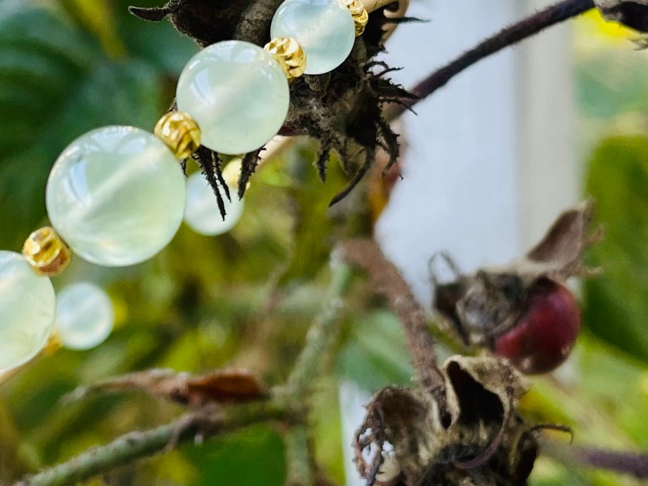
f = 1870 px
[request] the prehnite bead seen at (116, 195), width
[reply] 1.0 centimeters
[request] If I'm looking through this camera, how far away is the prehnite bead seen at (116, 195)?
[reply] 13.2 centimeters
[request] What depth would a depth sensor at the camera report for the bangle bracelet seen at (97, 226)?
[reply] 13.3 centimeters
